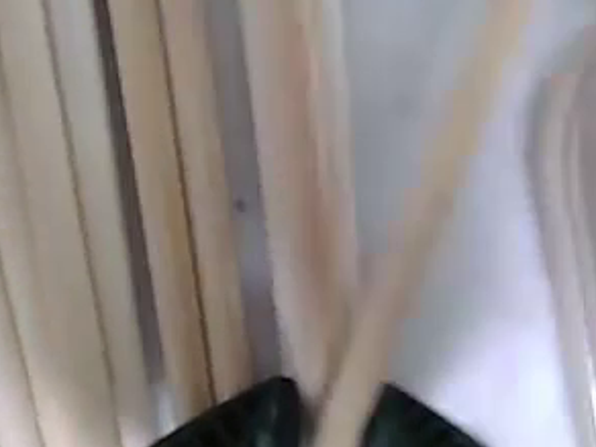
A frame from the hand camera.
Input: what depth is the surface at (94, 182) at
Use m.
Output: 0.130 m
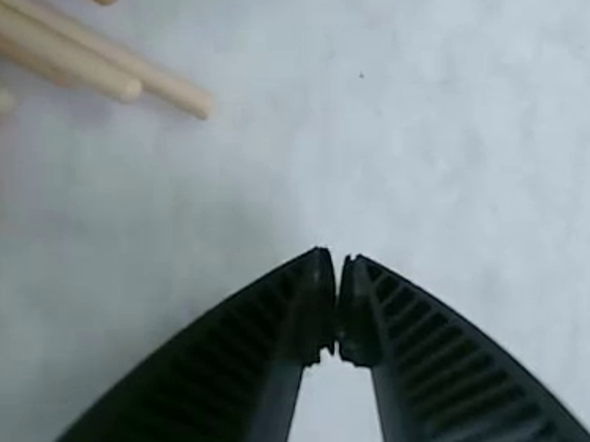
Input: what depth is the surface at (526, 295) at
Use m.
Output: 0.180 m
